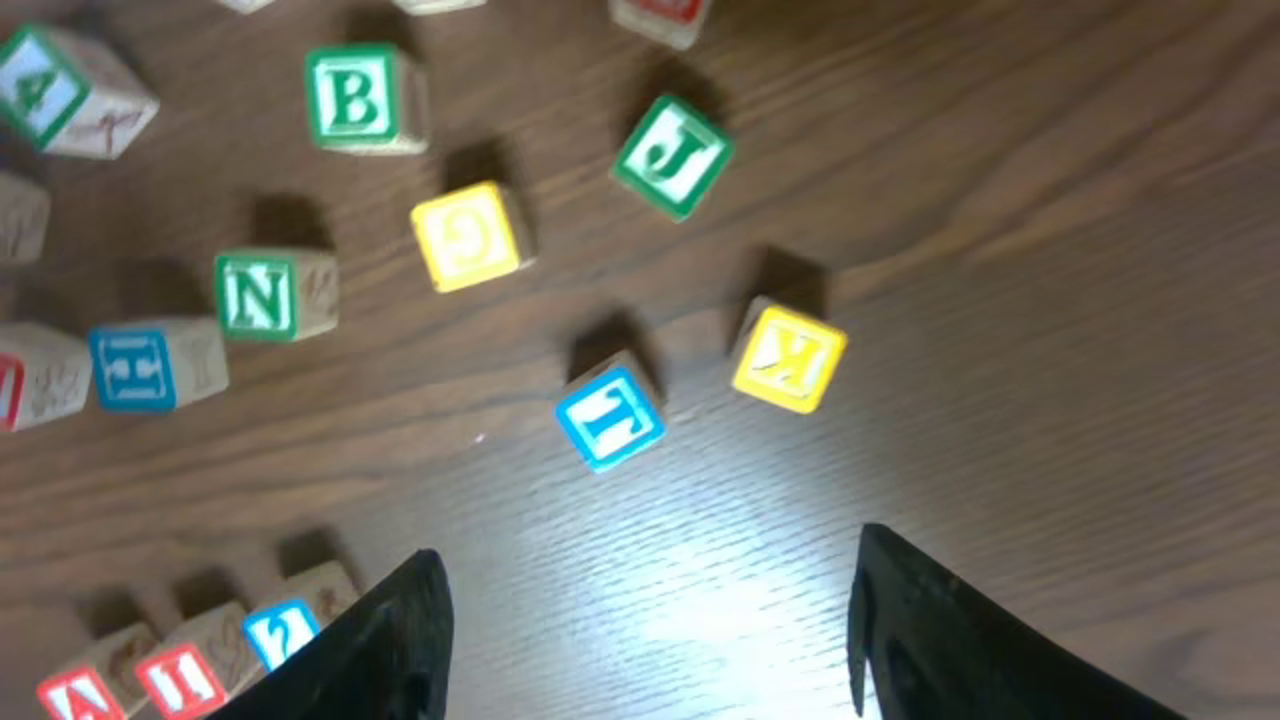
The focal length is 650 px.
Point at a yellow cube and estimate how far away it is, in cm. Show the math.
Location: (789, 343)
Endpoints: (740, 339), (830, 377)
Apparent size = √((830 − 740)² + (377 − 339)²) = 98 px
True size ≈ 3.3 cm
Depth = focal length × true size ÷ apparent size = 650 × 3.3 ÷ 98 = 21.9 cm
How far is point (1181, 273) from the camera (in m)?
0.239
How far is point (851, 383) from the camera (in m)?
0.254
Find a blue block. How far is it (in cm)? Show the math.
Location: (611, 421)
Endpoints: (586, 383), (633, 453)
Apparent size = √((633 − 586)² + (453 − 383)²) = 84 px
True size ≈ 3.0 cm
Depth = focal length × true size ÷ apparent size = 650 × 3.0 ÷ 84 = 23.2 cm
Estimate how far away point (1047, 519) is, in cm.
26.1
